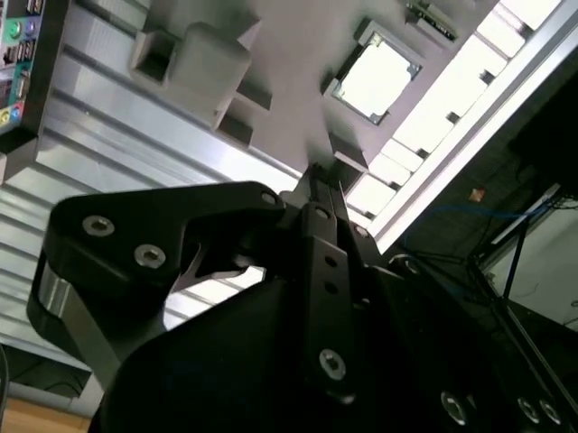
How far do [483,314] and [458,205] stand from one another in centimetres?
59.0

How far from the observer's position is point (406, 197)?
351mm

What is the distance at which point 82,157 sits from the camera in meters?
0.330

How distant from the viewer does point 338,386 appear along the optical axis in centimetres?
6.3

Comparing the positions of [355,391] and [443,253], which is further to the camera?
[443,253]

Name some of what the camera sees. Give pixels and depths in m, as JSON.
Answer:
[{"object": "cpu", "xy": [375, 80], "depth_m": 0.275}]

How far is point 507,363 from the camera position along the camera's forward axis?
9.0cm

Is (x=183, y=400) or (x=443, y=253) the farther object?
(x=443, y=253)

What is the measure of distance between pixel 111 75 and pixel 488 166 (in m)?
1.249

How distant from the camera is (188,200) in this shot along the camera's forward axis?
0.326ft

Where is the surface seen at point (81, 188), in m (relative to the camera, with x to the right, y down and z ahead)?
(-0.201, -0.025, 0.347)

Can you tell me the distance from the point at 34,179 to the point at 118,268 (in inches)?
13.63

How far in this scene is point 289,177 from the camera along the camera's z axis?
0.341 metres

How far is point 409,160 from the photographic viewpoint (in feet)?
1.092

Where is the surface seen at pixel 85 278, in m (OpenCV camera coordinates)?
(-0.042, 0.013, 0.073)

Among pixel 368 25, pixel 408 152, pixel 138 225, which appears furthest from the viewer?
pixel 408 152

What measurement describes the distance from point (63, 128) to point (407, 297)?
0.333 metres

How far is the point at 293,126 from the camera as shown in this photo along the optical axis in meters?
0.309
